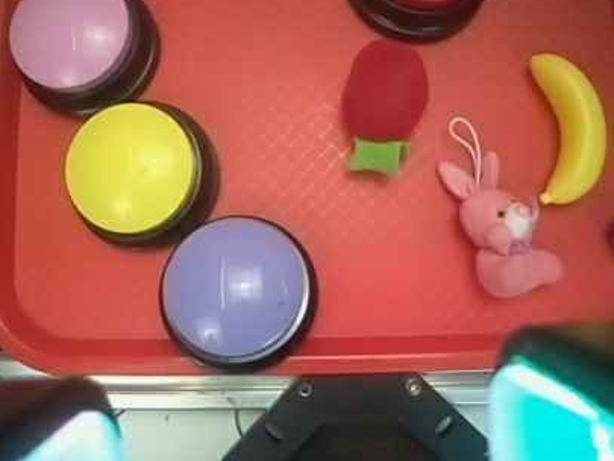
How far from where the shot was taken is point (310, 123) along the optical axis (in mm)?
303

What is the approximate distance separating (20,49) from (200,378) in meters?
0.216

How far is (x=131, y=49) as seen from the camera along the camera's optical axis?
0.913ft

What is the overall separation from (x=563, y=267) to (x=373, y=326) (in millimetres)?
118

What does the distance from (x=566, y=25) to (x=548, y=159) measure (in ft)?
0.302

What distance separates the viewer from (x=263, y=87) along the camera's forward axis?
0.999 feet

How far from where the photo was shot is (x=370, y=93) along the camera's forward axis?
279mm

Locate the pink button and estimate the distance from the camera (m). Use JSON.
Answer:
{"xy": [78, 29], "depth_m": 0.274}

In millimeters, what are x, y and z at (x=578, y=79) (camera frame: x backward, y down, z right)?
(-293, -91, 164)

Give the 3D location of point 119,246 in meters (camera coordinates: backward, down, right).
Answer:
(-0.297, 0.009, -0.112)

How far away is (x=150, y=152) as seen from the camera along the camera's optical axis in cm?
26.6

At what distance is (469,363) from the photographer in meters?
0.285

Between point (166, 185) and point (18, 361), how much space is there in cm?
13.9

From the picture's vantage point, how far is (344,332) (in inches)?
11.63

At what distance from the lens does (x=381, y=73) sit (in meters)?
0.277
